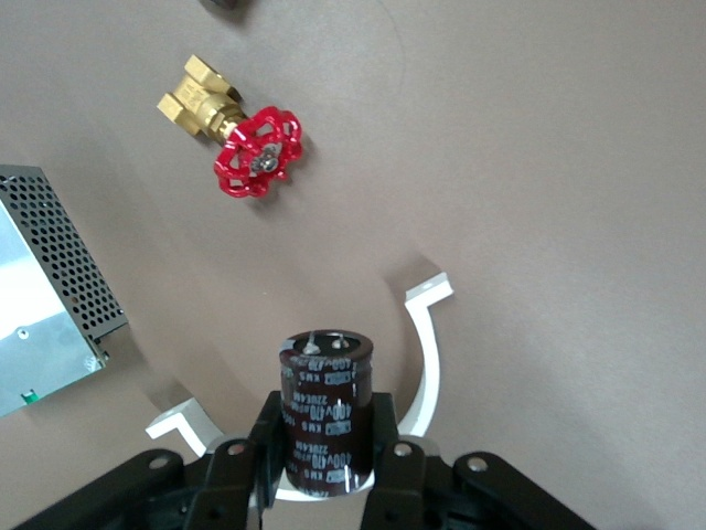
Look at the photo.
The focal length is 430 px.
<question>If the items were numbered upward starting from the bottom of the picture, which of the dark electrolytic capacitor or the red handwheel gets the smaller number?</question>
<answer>the dark electrolytic capacitor</answer>
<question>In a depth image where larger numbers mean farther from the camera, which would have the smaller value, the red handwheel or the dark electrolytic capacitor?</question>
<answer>the dark electrolytic capacitor</answer>
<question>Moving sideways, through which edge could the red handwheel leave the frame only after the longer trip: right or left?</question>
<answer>right</answer>
